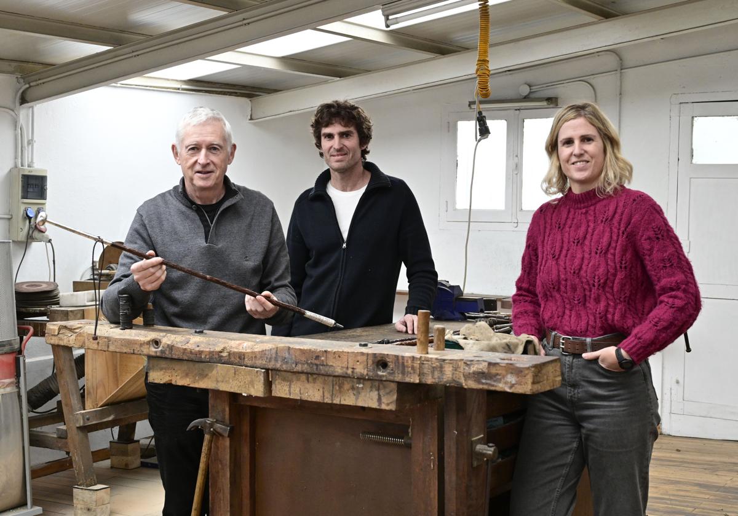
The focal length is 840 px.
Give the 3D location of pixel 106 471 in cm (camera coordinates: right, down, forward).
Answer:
(-154, 125, 491)

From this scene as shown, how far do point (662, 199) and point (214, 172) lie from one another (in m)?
3.98

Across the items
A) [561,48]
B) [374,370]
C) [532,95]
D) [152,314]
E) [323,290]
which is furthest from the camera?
[532,95]

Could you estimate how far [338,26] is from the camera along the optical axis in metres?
5.14

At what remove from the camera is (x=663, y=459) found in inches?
202

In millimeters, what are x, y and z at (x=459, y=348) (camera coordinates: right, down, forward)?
(267, 267, 2471)

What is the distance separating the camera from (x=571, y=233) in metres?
2.32

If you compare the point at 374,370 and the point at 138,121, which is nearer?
the point at 374,370

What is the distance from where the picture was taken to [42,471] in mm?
4457

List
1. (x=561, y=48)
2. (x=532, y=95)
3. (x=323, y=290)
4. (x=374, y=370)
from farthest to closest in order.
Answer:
(x=532, y=95) → (x=561, y=48) → (x=323, y=290) → (x=374, y=370)

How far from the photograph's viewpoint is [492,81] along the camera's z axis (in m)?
6.46

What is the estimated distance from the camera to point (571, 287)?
7.47 ft

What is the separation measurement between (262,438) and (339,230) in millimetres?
1069

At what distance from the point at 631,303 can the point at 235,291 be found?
121 centimetres

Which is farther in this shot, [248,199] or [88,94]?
[88,94]

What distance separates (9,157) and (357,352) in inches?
159

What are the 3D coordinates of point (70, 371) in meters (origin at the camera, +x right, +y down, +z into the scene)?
(-1.41, 0.54, 3.97)

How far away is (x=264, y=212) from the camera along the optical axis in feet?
9.32

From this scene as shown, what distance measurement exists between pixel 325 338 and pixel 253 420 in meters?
0.44

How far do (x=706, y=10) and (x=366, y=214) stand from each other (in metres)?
2.62

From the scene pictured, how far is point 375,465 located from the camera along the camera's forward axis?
2.29 metres

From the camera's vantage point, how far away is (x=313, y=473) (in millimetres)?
2410

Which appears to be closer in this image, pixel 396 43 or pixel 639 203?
pixel 639 203
